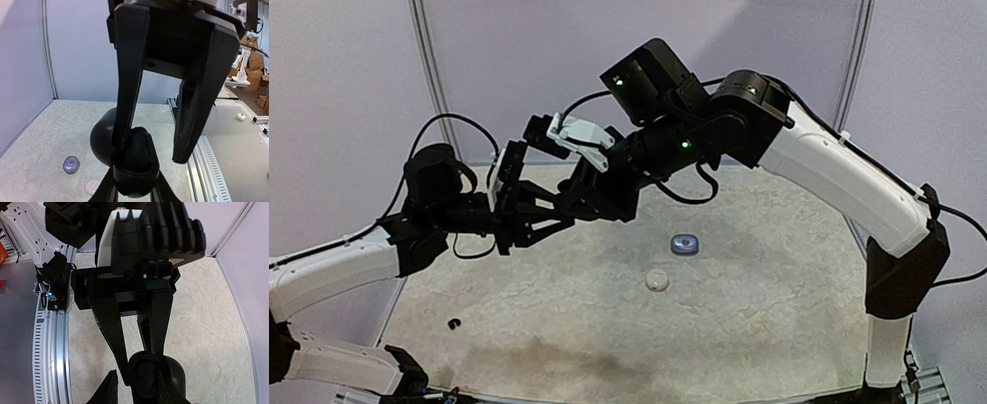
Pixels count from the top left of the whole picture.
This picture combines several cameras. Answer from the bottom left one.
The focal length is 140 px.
**Question:** In the gripper's frame, what is the left/right and up/down move toward the case at (145, 378)?
**Answer:** Just 0.6 centimeters right and 0.1 centimeters down.

**Question:** What's the z-distance of the case at (145, 378) from the camera?
**Answer:** 9.2 centimeters from the camera.

